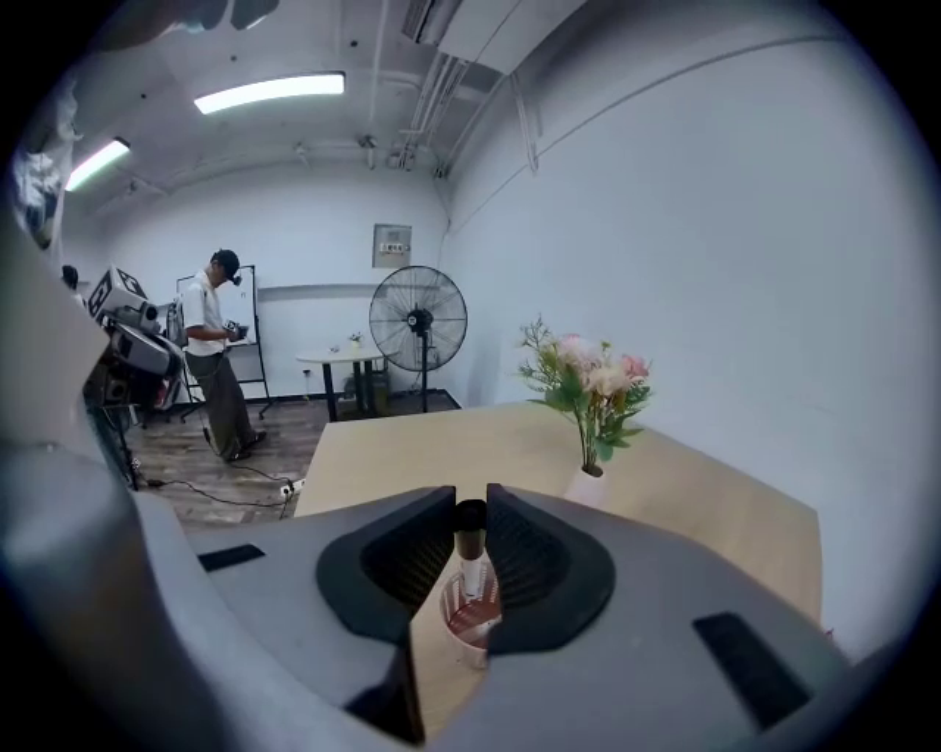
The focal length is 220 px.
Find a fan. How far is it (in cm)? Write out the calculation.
Pixel: (416, 309)
Opposite edges: (370, 310), (454, 353)
Size in pixels = √((454 − 370)² + (353 − 310)²) = 94 px
Real size ≈ 71.3 cm
Distance from the camera = focal length × real size / size in pixels = 220 × 71.3 / 94 = 166.9 cm
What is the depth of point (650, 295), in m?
0.62
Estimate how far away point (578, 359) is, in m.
0.26
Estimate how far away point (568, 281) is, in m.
0.97
